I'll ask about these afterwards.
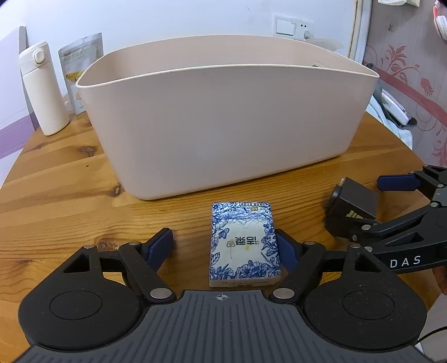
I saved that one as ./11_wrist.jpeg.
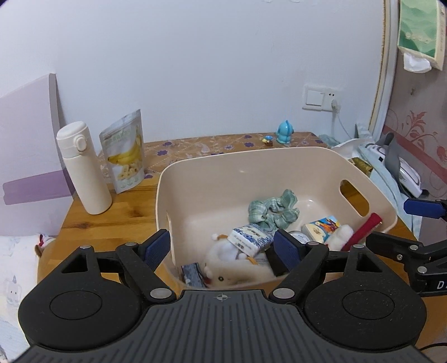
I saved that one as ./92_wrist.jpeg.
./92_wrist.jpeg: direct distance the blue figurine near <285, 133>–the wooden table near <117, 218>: 503 mm
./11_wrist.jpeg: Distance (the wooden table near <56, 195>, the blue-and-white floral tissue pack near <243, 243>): 223 mm
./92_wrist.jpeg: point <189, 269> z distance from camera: 252 mm
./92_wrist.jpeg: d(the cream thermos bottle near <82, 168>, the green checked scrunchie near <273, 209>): 336 mm
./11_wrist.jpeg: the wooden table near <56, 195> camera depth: 192 mm
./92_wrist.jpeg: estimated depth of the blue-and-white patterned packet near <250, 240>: 268 mm
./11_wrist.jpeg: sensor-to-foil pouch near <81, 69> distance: 298 mm
